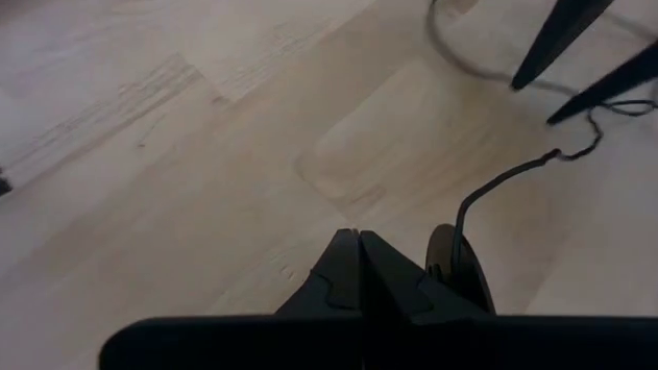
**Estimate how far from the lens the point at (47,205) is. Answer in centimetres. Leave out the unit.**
14

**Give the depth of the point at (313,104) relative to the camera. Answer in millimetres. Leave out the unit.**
179

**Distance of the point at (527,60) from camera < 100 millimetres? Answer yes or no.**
no

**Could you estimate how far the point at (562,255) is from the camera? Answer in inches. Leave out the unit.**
7

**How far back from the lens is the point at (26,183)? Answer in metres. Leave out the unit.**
0.15

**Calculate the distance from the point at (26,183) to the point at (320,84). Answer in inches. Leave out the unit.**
6

